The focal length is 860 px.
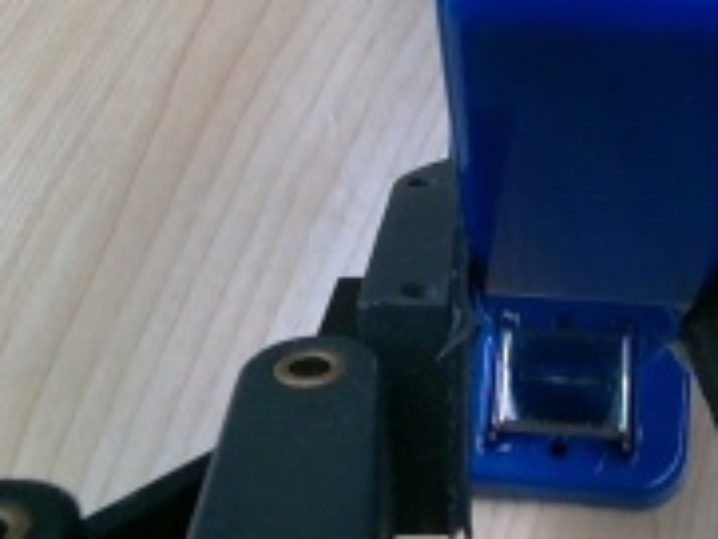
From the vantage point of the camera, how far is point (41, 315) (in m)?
0.201

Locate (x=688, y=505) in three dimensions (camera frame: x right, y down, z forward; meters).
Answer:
(0.063, 0.045, 0.158)

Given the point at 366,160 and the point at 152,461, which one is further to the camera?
the point at 366,160

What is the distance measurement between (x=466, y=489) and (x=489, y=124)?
0.036m

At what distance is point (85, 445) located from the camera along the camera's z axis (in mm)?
186

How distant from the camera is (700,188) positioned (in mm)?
70

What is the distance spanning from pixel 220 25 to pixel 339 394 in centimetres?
17.8

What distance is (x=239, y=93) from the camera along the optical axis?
0.717 feet

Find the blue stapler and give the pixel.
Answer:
(624, 85)

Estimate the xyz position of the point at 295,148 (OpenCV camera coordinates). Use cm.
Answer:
(-1.4, -2.9, 20.9)

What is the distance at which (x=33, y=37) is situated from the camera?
0.238 meters

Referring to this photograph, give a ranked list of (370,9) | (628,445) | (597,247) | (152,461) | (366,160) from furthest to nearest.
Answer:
(370,9)
(366,160)
(152,461)
(628,445)
(597,247)

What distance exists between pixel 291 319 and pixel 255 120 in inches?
2.11

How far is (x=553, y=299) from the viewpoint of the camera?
0.093 metres

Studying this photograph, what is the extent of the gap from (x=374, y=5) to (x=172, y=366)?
0.104 meters

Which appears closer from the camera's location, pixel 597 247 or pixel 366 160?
pixel 597 247

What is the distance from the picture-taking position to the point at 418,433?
0.079 meters

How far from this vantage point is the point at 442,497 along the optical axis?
8.1cm
